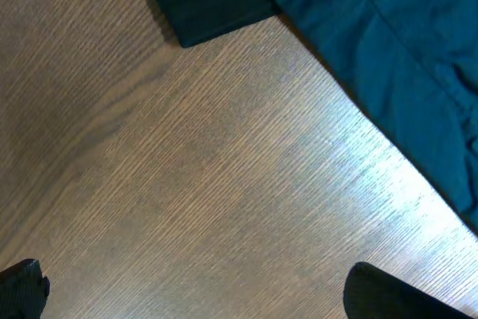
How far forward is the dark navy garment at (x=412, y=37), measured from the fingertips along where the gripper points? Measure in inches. 6.1 inches
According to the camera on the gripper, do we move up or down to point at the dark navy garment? up
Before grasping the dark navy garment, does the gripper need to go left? no
